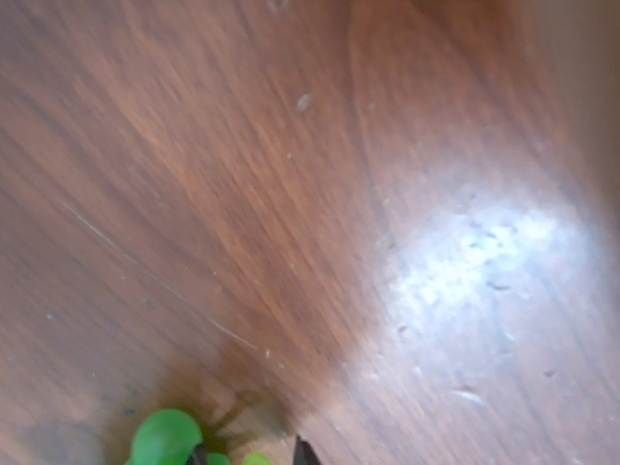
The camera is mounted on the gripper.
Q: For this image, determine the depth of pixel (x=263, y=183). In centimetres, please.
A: 7.5 cm
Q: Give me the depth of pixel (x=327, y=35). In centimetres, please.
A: 6.7 cm
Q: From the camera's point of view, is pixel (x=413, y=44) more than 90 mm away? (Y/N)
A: N
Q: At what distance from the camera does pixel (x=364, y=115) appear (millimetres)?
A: 72 mm
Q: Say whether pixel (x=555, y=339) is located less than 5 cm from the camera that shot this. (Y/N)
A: N
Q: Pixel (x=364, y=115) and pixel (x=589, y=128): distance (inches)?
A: 1.6 in
